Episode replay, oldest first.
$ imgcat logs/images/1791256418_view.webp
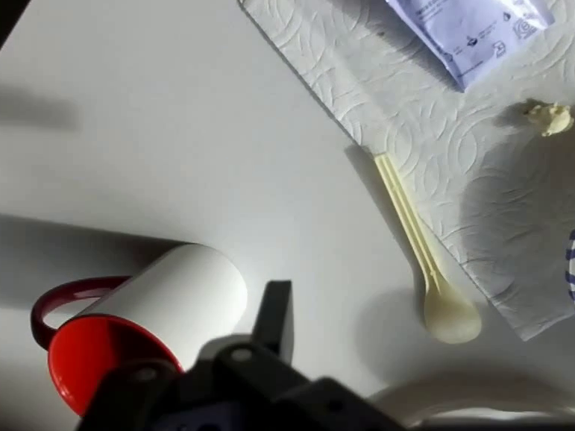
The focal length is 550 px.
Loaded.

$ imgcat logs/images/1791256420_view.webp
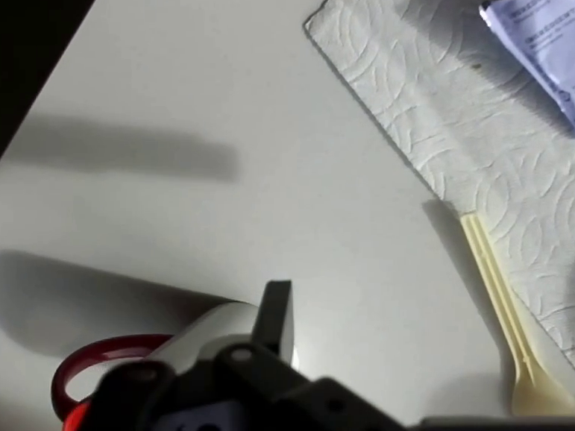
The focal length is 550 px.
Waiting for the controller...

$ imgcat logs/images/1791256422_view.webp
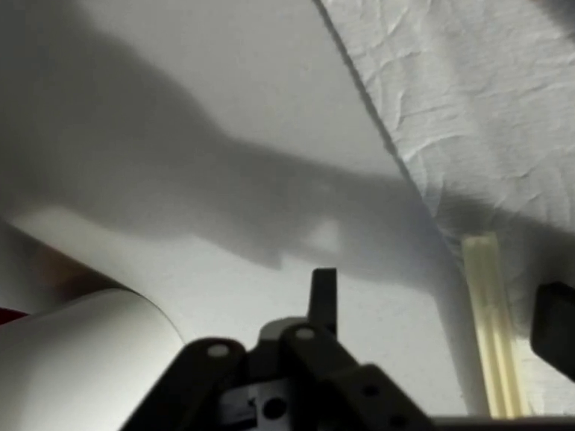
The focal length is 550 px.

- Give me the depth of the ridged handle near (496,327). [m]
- 0.161 m
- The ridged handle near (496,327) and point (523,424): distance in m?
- 0.073 m
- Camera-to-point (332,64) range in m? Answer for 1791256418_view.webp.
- 0.326 m
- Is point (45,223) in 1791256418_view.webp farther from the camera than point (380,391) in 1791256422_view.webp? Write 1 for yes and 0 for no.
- 1
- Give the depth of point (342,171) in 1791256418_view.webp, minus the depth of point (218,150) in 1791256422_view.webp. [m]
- 0.145 m
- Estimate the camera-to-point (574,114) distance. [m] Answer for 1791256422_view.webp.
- 0.139 m
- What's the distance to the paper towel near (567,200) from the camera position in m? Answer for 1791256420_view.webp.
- 0.247 m
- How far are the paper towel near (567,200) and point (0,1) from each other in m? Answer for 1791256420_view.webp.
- 1.366 m
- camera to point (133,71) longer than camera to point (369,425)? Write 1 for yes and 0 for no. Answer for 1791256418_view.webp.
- 1
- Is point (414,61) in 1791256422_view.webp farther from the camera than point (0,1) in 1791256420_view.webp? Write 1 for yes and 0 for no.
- 0
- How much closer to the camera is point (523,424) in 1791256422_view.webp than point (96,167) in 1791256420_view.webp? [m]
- 0.269 m
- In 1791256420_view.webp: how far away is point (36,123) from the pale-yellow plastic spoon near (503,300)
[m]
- 0.305 m
